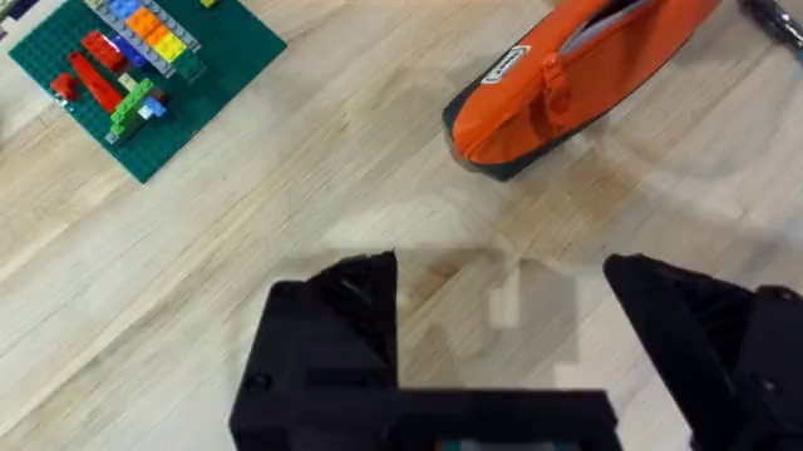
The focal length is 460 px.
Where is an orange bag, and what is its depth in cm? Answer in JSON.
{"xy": [600, 44], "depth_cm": 27.7}
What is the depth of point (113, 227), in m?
0.36
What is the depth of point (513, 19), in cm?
38.5
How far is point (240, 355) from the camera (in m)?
0.34
